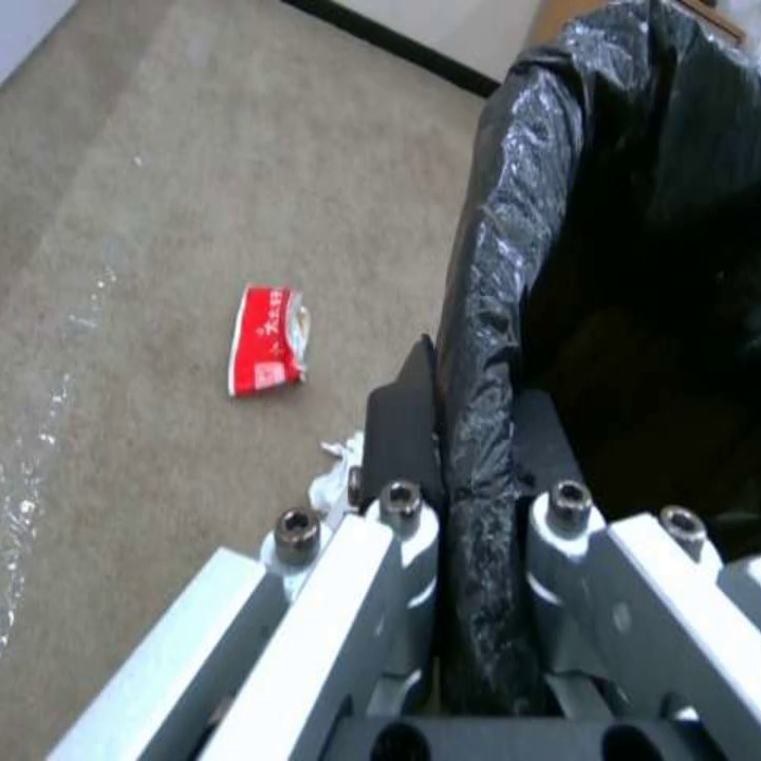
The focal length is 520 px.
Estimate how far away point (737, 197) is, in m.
0.155
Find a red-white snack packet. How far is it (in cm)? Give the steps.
Position in the image: (267, 338)
Endpoints: (264, 389), (275, 287)
Span in the image = sqrt((275 - 264)**2 + (389 - 287)**2) = 103 px
True span ~ 14.4 cm
Depth = focal length * true span / span in the image = 520 * 14.4 / 103 = 72.7 cm
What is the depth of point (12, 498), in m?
0.487
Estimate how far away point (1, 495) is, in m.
0.485
